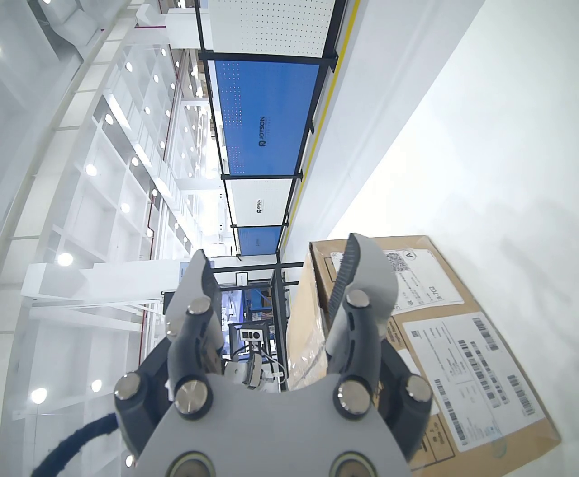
estimated 3D distance, the box located at (434, 325) to the spot at (382, 103)	1495 mm
true distance the spot at (498, 160) to the spot at (361, 300)	224 mm
dist the spot at (496, 49) to the spot at (348, 21)	1984 mm
Euclidean the spot at (363, 79)–the spot at (492, 294)	1728 mm
shallower of the spot at (363, 79) and the box located at (434, 325)	the box located at (434, 325)
the spot at (361, 300) depth	77 mm
closest between the spot at (382, 103) and the spot at (496, 49)	the spot at (496, 49)
